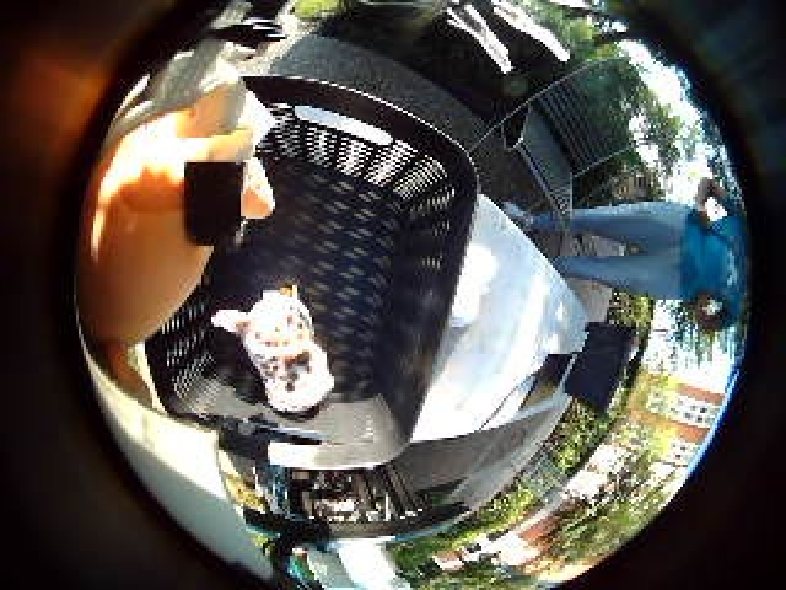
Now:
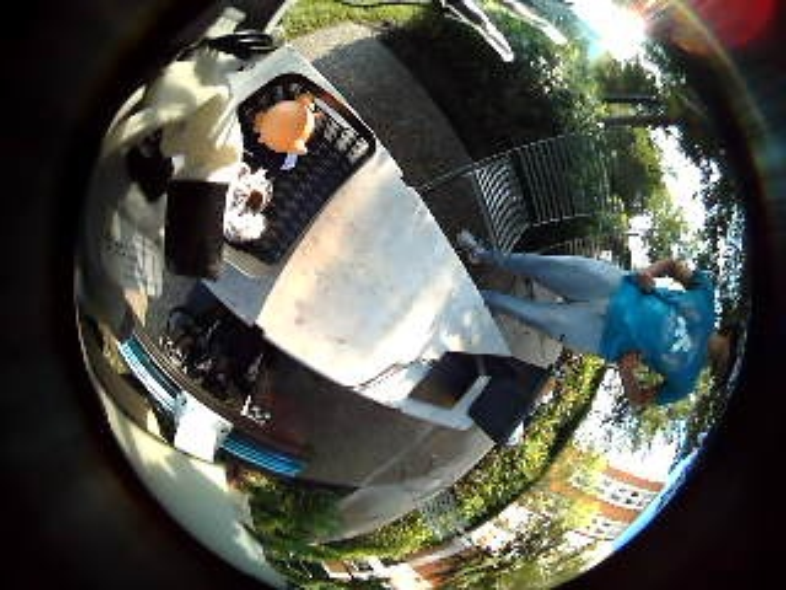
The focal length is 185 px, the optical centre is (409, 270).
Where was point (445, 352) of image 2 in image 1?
[547, 356]
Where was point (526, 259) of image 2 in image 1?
[588, 218]
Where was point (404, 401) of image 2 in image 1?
[516, 414]
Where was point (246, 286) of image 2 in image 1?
hidden
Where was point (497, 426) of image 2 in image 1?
[595, 395]
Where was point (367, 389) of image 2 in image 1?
[487, 425]
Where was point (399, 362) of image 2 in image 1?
[512, 390]
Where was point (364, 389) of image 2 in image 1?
[485, 426]
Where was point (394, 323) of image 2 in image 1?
[504, 360]
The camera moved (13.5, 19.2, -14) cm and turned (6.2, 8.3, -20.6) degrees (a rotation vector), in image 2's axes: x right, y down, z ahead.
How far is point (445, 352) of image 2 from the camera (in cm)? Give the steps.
Same point in image 1: (547, 356)
Lens distortion: too large to triangulate
Estimated depth ≈ 69.7 cm
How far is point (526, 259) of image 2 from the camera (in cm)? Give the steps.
Same point in image 1: (588, 218)
Lens distortion: too large to triangulate
Estimated depth ≈ 91.8 cm
